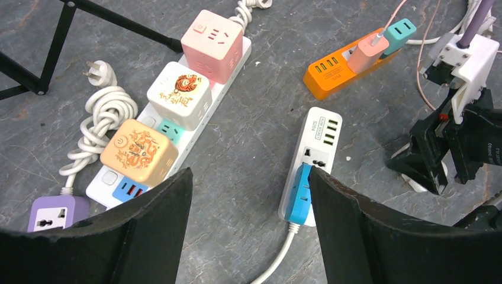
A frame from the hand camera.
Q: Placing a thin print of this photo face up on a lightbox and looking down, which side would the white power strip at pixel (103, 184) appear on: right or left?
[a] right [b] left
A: [b]
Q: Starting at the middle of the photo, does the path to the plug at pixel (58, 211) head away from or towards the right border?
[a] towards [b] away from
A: [b]
